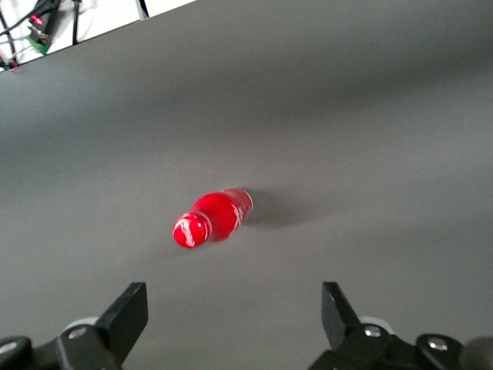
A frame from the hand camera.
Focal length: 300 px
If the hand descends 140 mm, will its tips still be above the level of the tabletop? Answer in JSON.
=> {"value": true}
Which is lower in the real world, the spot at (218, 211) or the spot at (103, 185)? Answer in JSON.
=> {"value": "spot at (103, 185)"}
